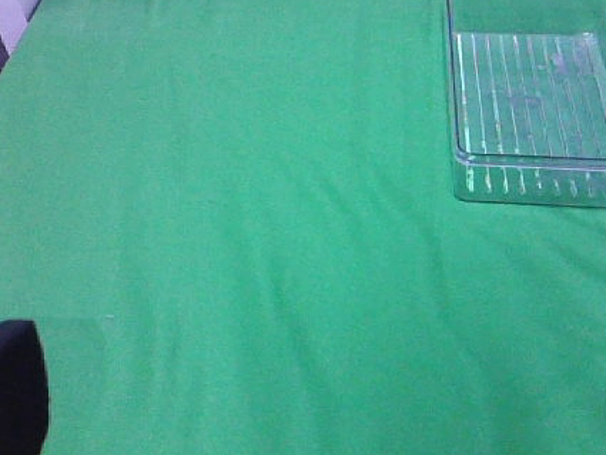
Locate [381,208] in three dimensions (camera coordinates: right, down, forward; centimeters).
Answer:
(5.0, -1.2, 44.9)

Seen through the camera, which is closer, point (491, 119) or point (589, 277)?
point (589, 277)

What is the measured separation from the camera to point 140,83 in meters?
0.526

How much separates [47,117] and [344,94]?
0.213 metres

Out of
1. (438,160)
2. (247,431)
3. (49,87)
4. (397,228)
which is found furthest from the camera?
(49,87)

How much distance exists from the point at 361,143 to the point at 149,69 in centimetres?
17.7

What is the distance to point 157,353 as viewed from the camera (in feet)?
1.298

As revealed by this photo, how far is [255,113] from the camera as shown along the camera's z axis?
50.4 cm

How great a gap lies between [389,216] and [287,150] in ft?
0.290

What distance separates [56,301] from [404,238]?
20.8 cm

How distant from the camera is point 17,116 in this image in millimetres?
507

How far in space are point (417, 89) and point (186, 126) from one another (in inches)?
6.73

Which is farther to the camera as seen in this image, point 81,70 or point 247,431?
point 81,70

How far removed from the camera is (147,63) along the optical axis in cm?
53.9

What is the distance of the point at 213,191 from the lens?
18.18 inches

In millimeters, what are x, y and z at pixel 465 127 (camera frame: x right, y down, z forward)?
(115, -71, 491)

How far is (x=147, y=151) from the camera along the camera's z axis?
19.08 inches

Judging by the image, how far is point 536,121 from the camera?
49.2 centimetres

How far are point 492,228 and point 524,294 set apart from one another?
48 millimetres

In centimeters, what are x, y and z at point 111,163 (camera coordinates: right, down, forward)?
(-12.9, -4.4, 47.9)

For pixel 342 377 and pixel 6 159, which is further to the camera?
pixel 6 159

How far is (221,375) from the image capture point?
1.269 feet

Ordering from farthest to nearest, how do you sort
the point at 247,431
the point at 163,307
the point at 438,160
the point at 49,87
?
the point at 49,87, the point at 438,160, the point at 163,307, the point at 247,431
